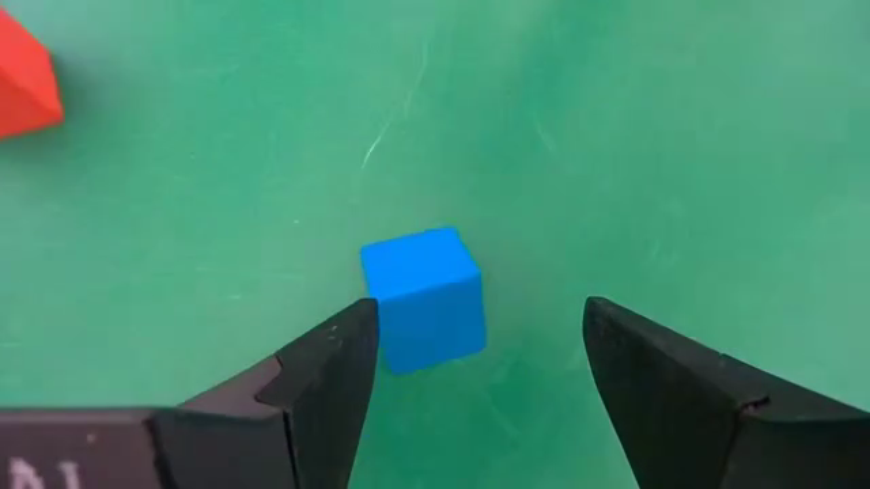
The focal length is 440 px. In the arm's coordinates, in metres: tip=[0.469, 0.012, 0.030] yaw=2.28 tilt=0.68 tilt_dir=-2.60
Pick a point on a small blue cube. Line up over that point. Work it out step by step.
Small blue cube: pixel (424, 299)
Going straight down, the gripper lands at: (469, 332)
Offset right in the image ≈ -0.013 m
Offset up in the image ≈ 0.007 m
Image right, in the arm's axes = (cos(yaw), sin(yaw)) = (cos(2.28), sin(2.28)) = (-0.651, 0.759)
Image up, in the arm's axes = (-sin(yaw), cos(yaw)) = (-0.759, -0.651)
Move = offset right * image right + offset up * image up = -0.013 * (-0.651, 0.759) + 0.007 * (-0.759, -0.651) = (0.003, -0.014) m
New position = tip + move = (0.469, 0.012) + (0.003, -0.014) = (0.472, -0.002) m
Distance to move = sqrt(0.003^2 + (-0.014)^2) = 0.014 m
Lined up before the move (within 0.02 m)? 0.014 < 0.02, so yes
